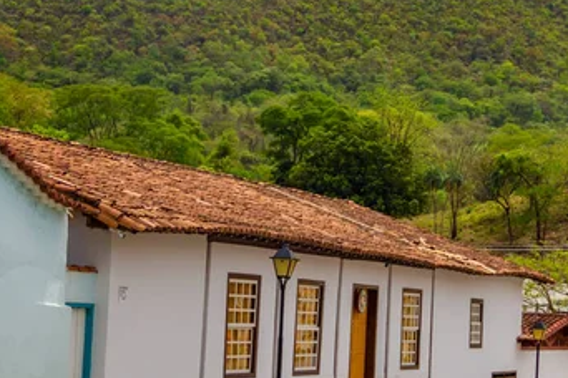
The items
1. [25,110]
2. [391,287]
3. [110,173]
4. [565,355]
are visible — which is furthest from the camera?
[25,110]

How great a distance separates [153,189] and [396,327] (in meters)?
6.73

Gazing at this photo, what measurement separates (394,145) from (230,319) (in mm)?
55994

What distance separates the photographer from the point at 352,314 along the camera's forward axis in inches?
862

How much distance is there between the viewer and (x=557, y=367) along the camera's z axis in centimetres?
3104

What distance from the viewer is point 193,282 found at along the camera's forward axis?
17.0m

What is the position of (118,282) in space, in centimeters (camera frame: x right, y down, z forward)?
(-195, 110, 1573)

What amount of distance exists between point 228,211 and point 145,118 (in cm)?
5805

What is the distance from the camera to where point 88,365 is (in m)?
15.6

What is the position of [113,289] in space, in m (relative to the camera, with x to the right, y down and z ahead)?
(-1.99, 1.18, 15.65)

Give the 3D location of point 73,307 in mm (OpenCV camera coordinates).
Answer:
(-2414, 1364, 15378)

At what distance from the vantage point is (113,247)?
15.6 m

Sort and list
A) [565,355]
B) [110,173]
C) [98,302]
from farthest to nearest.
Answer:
[565,355] → [110,173] → [98,302]

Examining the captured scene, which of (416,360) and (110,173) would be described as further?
(416,360)

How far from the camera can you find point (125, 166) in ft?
64.7

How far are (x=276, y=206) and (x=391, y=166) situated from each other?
47.4 m

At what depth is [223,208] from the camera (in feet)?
62.5

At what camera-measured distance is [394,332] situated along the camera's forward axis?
2317 cm

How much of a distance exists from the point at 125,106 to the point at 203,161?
552 centimetres

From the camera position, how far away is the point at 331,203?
27.8m

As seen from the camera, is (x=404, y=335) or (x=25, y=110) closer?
(x=404, y=335)

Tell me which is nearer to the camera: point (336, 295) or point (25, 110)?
point (336, 295)

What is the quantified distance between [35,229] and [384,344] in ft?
31.7
